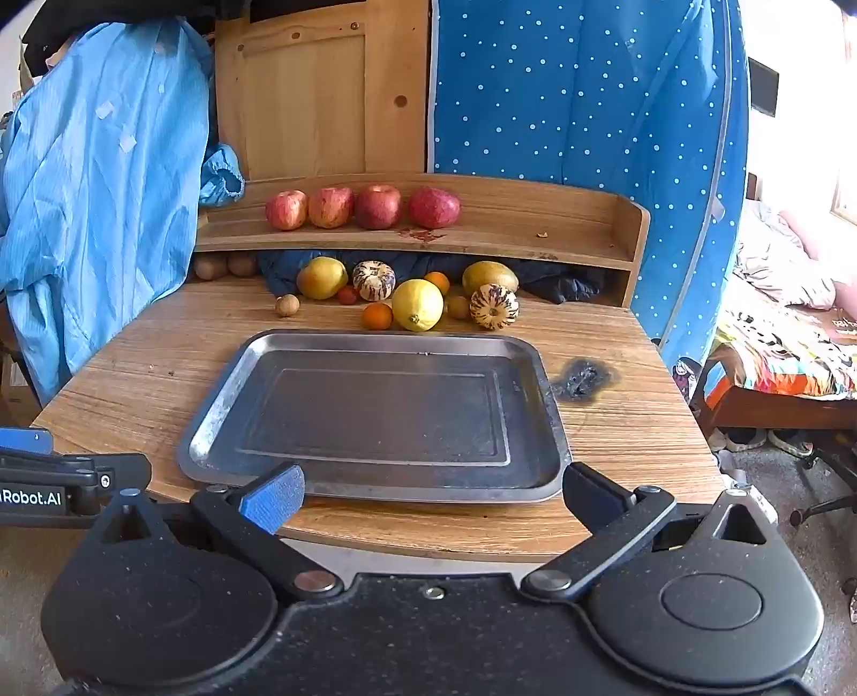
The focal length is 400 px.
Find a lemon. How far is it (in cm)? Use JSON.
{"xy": [418, 305], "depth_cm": 41.0}
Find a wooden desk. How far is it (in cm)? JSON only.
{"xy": [134, 375], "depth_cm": 36.3}
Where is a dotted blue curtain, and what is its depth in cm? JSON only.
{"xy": [579, 97], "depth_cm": 43.6}
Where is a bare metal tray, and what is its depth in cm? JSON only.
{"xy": [215, 423], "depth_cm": 31.0}
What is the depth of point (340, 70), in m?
0.456
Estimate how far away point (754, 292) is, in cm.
145.8
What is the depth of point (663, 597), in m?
0.047
